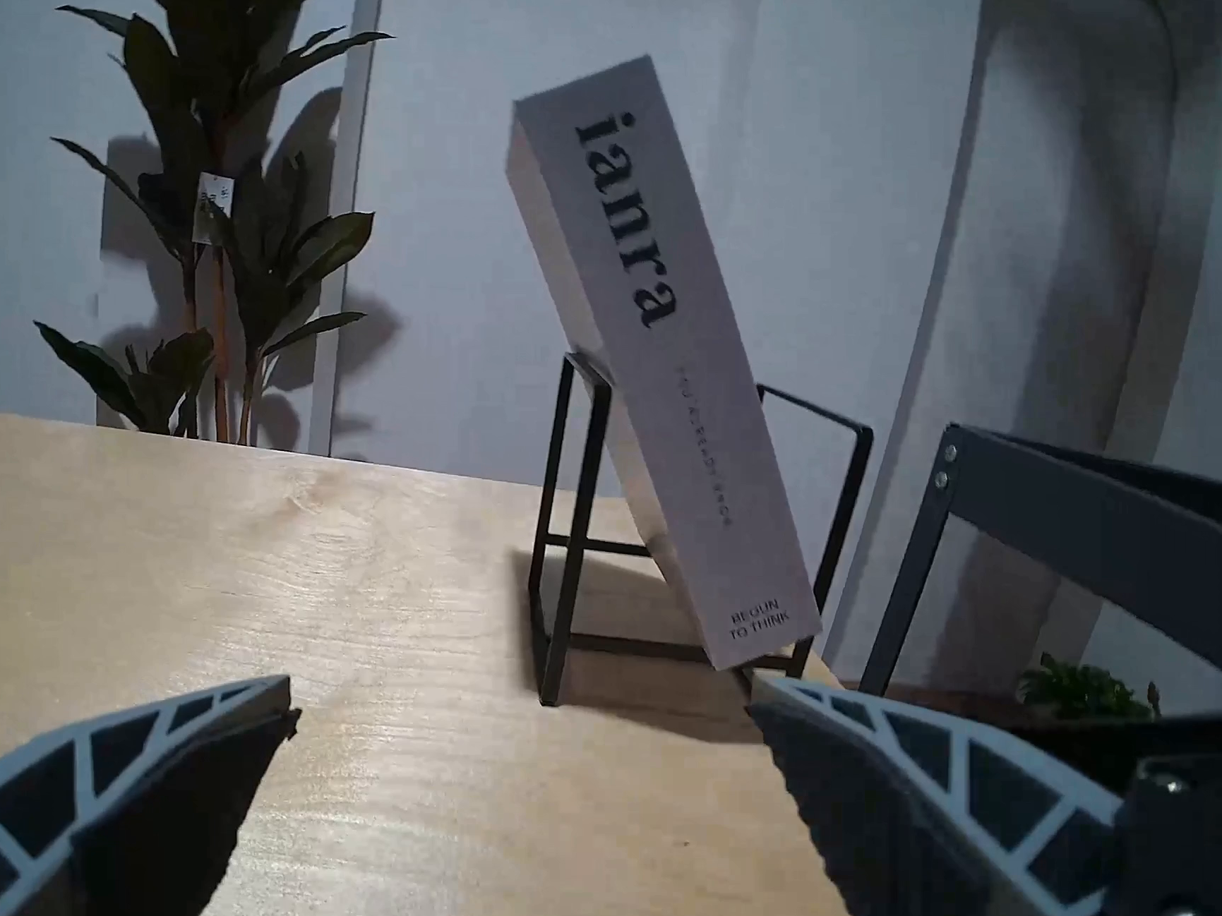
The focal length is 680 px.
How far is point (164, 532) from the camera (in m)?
0.395
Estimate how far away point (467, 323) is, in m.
1.614
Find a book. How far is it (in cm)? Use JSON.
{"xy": [601, 183], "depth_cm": 21.9}
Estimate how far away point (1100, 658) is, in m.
1.647
